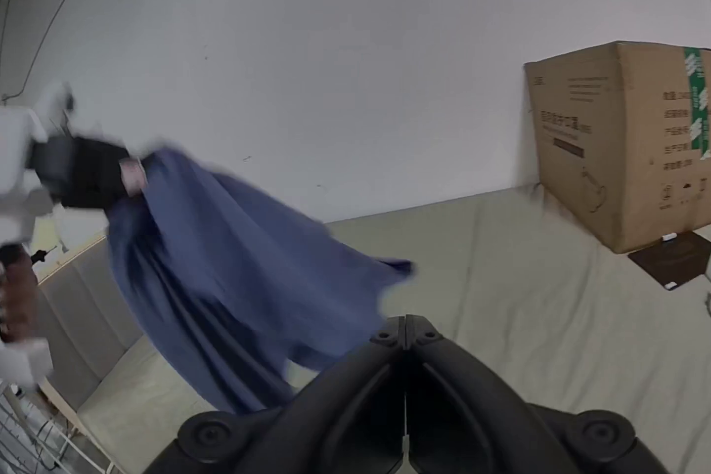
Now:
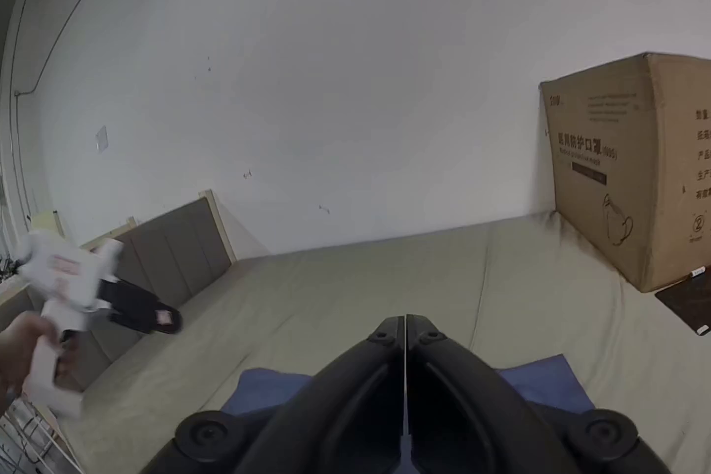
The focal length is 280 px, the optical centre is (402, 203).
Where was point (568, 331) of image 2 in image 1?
[548, 286]
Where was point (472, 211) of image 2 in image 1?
[461, 184]
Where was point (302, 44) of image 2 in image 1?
[297, 30]
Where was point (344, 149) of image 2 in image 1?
[339, 129]
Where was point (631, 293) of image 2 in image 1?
[605, 254]
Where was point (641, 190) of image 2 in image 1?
[612, 163]
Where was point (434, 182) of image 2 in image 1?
[425, 158]
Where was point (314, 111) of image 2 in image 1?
[310, 94]
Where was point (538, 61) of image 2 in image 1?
[522, 43]
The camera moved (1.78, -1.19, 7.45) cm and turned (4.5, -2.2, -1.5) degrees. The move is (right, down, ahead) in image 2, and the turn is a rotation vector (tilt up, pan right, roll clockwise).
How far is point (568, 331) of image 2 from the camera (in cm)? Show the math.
Match in image 1: (548, 286)
Lens distortion: too large to triangulate
Depth ≈ 43.3 cm
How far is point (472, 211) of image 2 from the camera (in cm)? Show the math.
Match in image 1: (461, 184)
Lens distortion: small
Corrected for the turn = (461, 184) rotated by (-4.5, 2.2, 1.5) degrees = (472, 208)
Shift in y = 208 - 211 = -3 px, too small to triangulate
Depth ≈ 105.8 cm
